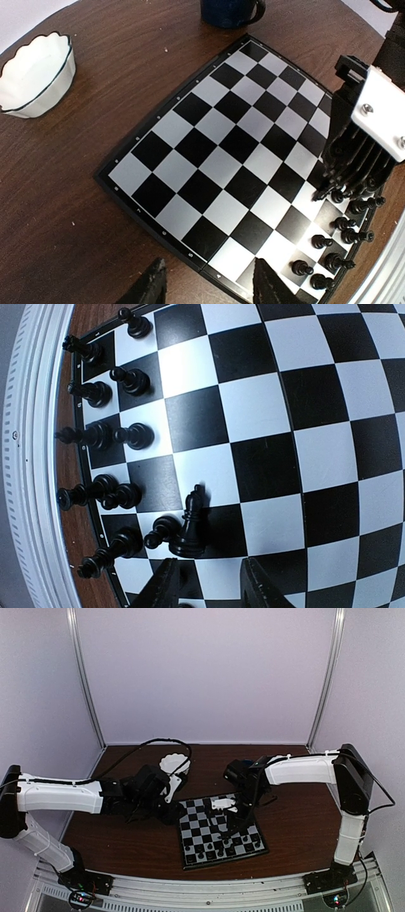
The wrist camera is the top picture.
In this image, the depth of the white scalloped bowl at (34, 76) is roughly 9.3 in.
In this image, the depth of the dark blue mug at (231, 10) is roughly 10.0 in.
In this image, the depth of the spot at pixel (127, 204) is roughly 7.5 in.
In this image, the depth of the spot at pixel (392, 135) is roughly 3.0 in.
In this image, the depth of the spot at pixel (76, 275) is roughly 7.0 in.
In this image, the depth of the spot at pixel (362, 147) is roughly 3.2 in.
